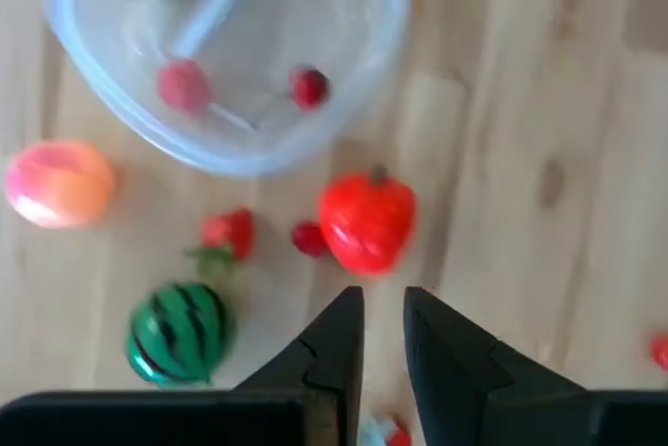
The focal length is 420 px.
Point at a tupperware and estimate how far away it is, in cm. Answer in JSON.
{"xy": [363, 77], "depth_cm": 27.0}
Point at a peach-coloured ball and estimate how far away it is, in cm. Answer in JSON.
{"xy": [59, 183], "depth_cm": 22.9}
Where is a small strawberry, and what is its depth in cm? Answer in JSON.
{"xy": [227, 232], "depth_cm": 24.7}
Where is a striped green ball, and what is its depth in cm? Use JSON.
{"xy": [179, 331], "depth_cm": 22.2}
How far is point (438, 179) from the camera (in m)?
0.28
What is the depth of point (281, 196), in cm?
27.4
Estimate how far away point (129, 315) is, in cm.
27.6
